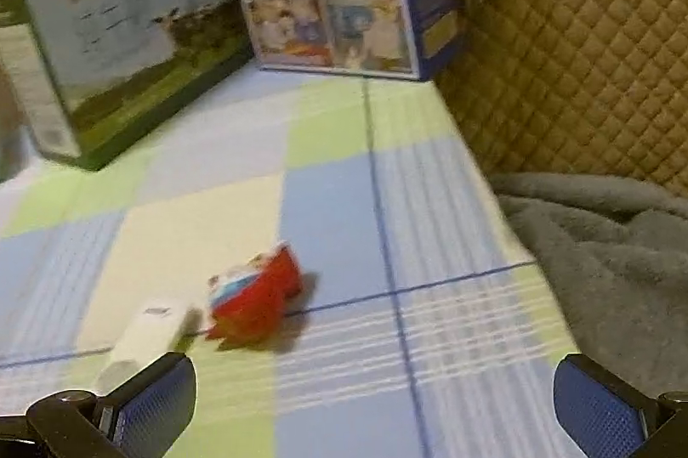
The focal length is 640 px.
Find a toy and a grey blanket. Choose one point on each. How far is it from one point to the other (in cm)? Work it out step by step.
Toy: at (254, 292), depth ≈ 35.7 cm
Grey blanket: at (632, 267), depth ≈ 67.3 cm
Offset in the image plane ≈ 35.6 cm
Depth offset = 67.3 − 35.7 = 31.6 cm
Straight-line distance = √(offset in the image plane² + depth offset²) = √(35.6² + 31.6²) = 47.6 cm
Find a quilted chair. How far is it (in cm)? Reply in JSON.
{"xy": [581, 4], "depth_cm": 70.8}
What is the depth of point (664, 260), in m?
0.664
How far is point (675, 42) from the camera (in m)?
0.731
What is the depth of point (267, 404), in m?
0.336
